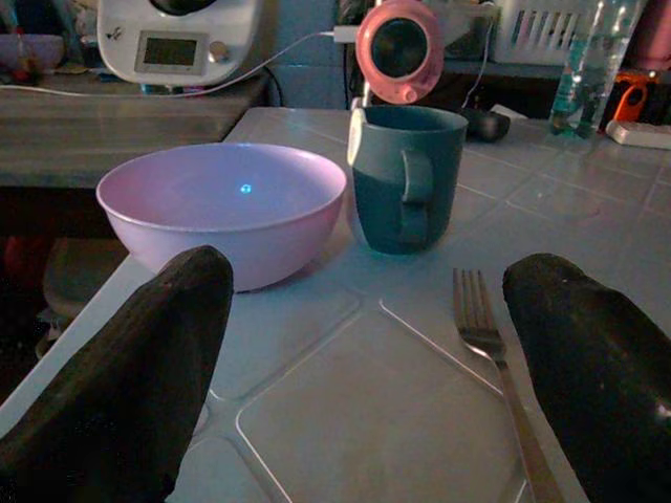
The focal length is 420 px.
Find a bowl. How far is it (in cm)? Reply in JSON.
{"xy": [257, 201], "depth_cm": 29.4}
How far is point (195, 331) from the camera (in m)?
0.078
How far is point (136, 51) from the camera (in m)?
0.711
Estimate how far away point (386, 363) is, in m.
0.205
